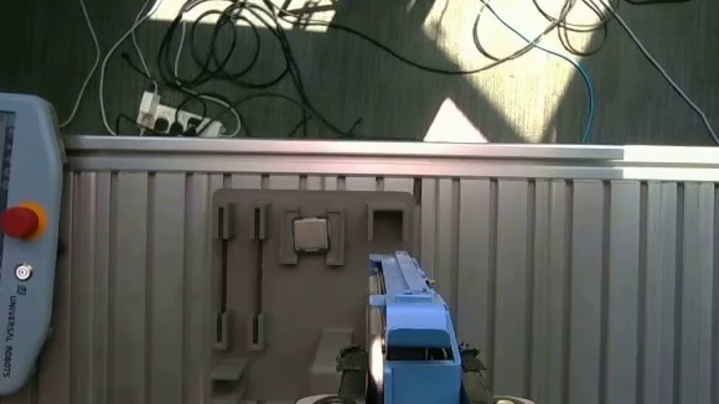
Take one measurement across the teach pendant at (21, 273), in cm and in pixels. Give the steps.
Actual span ~ 28.7 cm
Opposite edges: (21, 94), (21, 387)
Apparent span = 387 - 94 = 293 px
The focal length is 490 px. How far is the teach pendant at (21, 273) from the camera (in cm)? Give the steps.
Distance = focal length * actual span / apparent span = 490 * 28.7 / 293 = 48.0 cm
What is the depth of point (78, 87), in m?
1.36
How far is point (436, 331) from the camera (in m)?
0.14
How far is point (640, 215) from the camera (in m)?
0.51
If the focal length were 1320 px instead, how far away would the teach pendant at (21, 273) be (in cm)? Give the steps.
Distance = focal length * actual span / apparent span = 1320 * 28.7 / 293 = 129.3 cm
